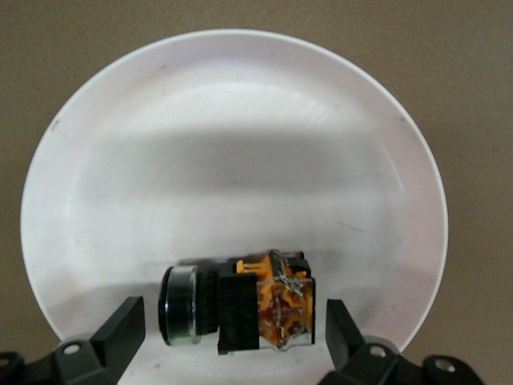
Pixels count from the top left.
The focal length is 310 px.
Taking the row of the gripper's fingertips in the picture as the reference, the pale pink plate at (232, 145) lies above it.
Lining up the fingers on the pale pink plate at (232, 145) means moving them 0.1 centimetres left and 8.4 centimetres up.
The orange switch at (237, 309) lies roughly 3.5 centimetres from the fingertips.
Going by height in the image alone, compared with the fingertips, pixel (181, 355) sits lower.
